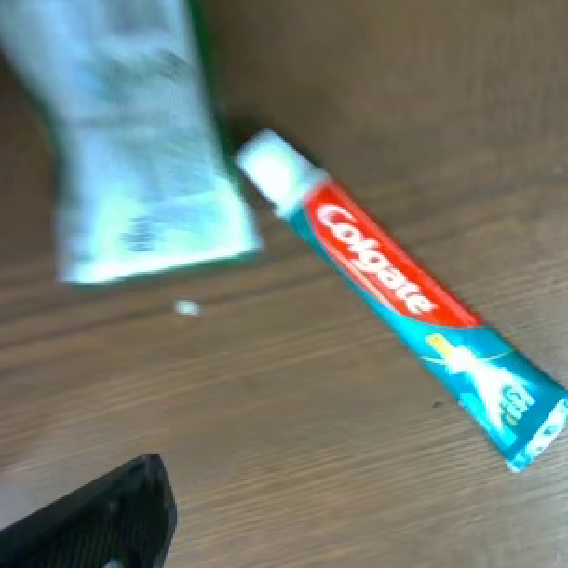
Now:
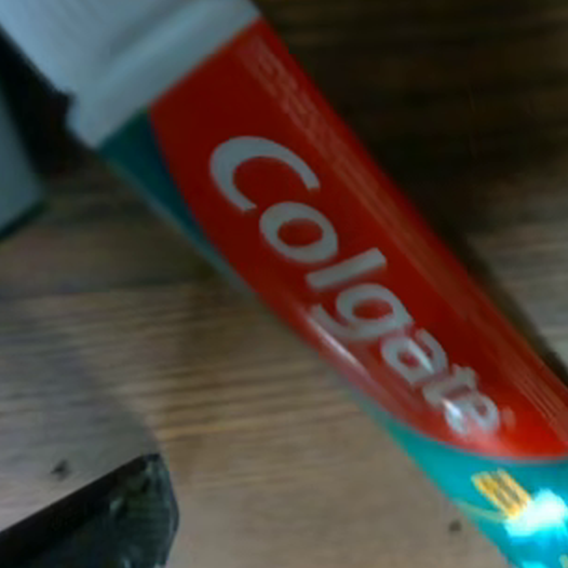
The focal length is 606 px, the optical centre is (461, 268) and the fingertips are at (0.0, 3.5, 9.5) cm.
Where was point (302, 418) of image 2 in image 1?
[356, 345]
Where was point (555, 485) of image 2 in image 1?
[465, 342]
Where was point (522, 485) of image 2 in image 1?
[448, 341]
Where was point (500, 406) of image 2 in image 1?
[430, 301]
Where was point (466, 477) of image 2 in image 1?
[422, 337]
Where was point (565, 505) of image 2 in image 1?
[472, 353]
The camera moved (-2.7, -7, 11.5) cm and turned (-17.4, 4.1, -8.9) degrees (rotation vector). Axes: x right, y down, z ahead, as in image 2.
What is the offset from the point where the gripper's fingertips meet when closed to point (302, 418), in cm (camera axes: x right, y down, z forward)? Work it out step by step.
Same point in image 1: (356, 345)
Lens distortion: small
Without the rotation = (356, 345) rotated by (17.4, -4.1, 8.9) degrees = (313, 139)
Shift in y = 139 - 418 = -279 px
Pixels from centre = 139 - 268 = -129 px
Depth = (focal length * move down - pixels from centre * move ahead) / shift = (606 * (-7) - (-129) * 11.5) / (-279) = (-4242 - (-1483.5)) / (-279) = -2758.5 / (-279) = 9.9 cm
Right of the camera = (x - centre x) * depth / focal length = (302 - 461) * 9.9 / 606 = -2.6 cm
Down from the camera = (y - centre y) * depth / focal length = (418 - 268) * 9.9 / 606 = 2.5 cm
From the fingertips = (right, down, depth) - fingertips = (-2.6, 2.5, 9.9) - (0.0, 3.5, 9.5) = (-2.6, -1.0, 0.4) cm
Between the fingers? maybe
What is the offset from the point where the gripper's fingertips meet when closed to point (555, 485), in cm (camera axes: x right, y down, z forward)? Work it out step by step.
Same point in image 1: (465, 342)
Lens distortion: small
Without the rotation = (465, 342) rotated by (17.4, -4.1, 8.9) degrees = (424, 153)
Shift in y = 153 - 485 = -332 px
Pixels from centre = 153 - 268 = -115 px
Depth = (focal length * move down - pixels from centre * move ahead) / shift = (606 * (-7) - (-115) * 11.5) / (-332) = (-4242 - (-1322.5)) / (-332) = -2919.5 / (-332) = 8.8 cm
Right of the camera = (x - centre x) * depth / focal length = (555 - 461) * 8.8 / 606 = 1.4 cm
Down from the camera = (y - centre y) * depth / focal length = (485 - 268) * 8.8 / 606 = 3.2 cm
From the fingertips = (right, down, depth) - fingertips = (1.4, 3.2, 8.8) - (0.0, 3.5, 9.5) = (1.4, -0.3, -0.7) cm
Between the fingers? yes
